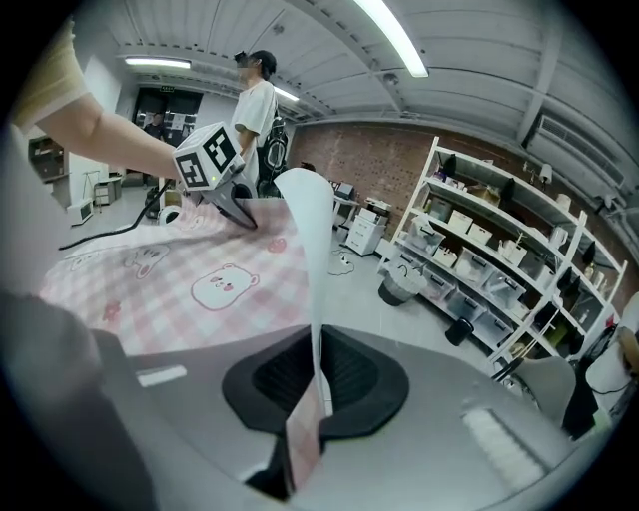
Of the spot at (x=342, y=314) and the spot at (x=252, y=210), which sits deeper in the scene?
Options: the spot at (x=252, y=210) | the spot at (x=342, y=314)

the spot at (x=342, y=314)

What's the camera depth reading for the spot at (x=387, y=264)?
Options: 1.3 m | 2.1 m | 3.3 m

2.1 m

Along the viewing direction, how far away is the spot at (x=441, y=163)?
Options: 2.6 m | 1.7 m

1.7 m

